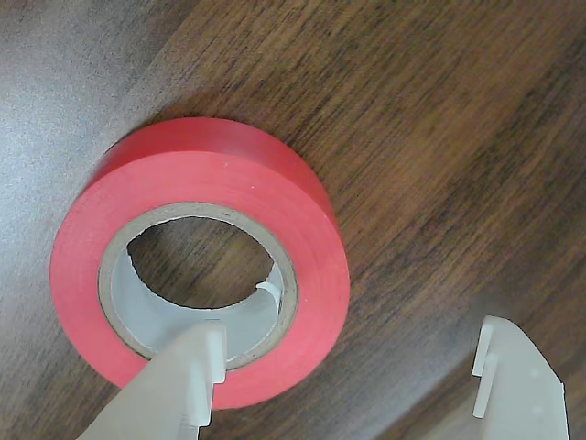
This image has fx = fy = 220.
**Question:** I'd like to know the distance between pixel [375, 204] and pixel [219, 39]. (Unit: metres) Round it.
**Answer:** 0.10 m.

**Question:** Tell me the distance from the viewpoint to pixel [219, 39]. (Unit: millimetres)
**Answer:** 94 mm.

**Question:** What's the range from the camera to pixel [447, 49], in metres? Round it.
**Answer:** 0.10 m.

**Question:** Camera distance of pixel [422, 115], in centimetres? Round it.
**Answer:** 11 cm.

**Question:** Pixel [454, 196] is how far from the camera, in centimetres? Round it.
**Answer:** 12 cm.

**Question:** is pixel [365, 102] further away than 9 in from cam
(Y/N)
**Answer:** N.

